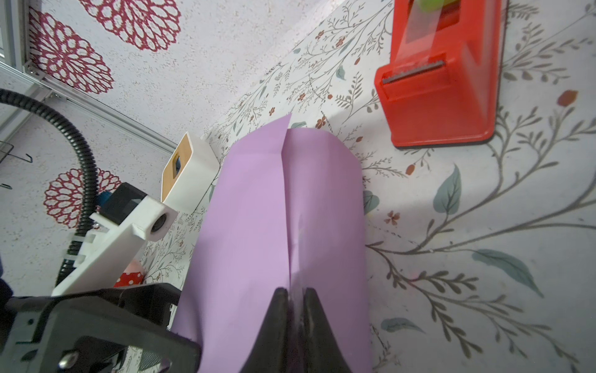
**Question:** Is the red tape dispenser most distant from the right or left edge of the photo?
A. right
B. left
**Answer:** B. left

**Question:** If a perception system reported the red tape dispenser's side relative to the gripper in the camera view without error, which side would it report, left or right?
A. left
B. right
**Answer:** B. right

